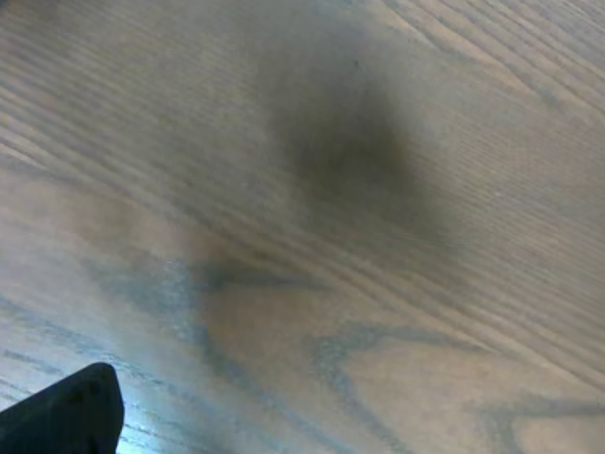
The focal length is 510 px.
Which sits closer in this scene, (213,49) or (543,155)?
(213,49)

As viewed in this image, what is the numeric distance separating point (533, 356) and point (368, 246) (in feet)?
0.406

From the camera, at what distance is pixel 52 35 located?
0.952ft

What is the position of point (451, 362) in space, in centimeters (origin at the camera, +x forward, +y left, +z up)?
(28.9, -8.7, -7.9)

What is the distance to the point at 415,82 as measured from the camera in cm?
32.4

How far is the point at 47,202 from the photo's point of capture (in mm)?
271

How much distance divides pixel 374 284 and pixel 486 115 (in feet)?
0.463

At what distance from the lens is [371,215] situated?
0.300 metres

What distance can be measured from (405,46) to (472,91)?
5.5 centimetres

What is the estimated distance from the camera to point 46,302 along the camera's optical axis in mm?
262

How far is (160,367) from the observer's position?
264mm

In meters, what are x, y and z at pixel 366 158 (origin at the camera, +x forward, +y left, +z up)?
(0.307, -0.040, 0.042)

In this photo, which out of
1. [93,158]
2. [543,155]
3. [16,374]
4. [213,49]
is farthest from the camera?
[543,155]

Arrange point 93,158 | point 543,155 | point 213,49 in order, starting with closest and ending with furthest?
point 93,158
point 213,49
point 543,155

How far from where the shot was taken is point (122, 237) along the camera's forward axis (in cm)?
27.4

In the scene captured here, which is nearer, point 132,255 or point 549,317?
point 132,255

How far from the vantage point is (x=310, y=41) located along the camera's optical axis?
12.48 inches

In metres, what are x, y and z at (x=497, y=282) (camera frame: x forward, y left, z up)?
(0.305, -0.122, -0.035)

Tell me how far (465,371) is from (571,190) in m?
0.147

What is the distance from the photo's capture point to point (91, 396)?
0.094 metres

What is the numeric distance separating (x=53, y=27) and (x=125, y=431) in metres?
0.216

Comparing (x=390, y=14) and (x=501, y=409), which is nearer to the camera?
(x=501, y=409)

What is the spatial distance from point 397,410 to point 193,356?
0.114 meters
